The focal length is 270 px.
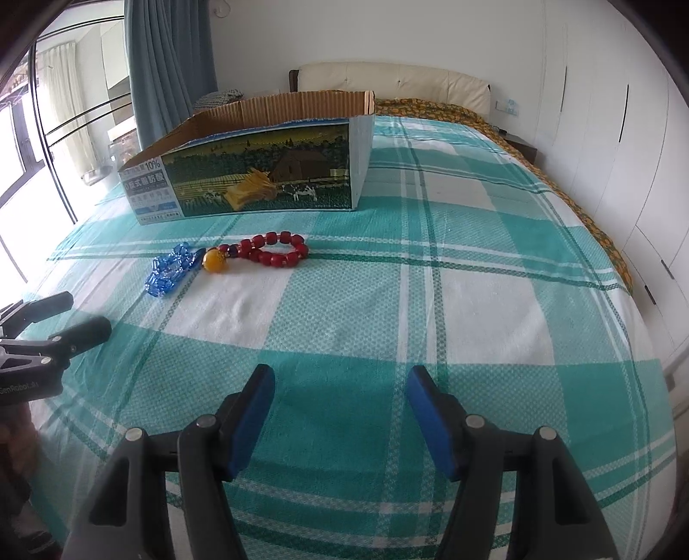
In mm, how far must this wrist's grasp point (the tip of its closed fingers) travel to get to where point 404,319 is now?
47

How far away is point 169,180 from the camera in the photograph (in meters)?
0.209

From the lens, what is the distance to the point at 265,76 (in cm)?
172.4

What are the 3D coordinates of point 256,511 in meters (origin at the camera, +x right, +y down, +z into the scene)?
(-0.036, 0.092, 0.082)

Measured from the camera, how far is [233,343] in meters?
0.142

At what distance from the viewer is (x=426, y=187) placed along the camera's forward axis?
258 mm

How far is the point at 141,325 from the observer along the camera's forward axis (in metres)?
0.152

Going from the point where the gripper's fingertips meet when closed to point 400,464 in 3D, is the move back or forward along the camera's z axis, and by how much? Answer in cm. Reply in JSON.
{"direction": "back", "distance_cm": 3.4}

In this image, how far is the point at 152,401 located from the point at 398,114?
2098mm

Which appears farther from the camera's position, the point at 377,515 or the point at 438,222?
the point at 438,222

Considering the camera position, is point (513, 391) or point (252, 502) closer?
point (252, 502)

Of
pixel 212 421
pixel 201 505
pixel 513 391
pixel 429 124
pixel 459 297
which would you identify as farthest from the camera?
pixel 429 124

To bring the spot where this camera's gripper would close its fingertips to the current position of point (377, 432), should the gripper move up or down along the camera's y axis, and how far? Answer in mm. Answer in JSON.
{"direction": "down", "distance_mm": 23}

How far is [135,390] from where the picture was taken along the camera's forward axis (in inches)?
4.67

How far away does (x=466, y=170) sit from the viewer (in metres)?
0.297

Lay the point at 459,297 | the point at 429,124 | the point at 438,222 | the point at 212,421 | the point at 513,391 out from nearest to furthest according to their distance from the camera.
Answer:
the point at 212,421 < the point at 513,391 < the point at 459,297 < the point at 438,222 < the point at 429,124

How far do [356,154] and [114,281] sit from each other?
25.4cm

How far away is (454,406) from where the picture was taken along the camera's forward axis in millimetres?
81

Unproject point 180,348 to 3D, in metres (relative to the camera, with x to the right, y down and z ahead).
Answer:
(-0.098, 0.031, 0.140)

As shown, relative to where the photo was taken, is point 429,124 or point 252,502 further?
point 429,124

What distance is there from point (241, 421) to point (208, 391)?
0.060m

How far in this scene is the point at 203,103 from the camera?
5.367 ft

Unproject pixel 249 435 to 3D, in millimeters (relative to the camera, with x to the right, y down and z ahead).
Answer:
(-31, 47, 78)

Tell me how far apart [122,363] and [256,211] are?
179 millimetres

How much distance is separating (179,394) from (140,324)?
0.075 metres

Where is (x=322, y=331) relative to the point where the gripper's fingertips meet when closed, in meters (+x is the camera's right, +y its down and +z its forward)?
(-0.011, -0.018, 0.016)

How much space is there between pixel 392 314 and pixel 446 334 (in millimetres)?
33
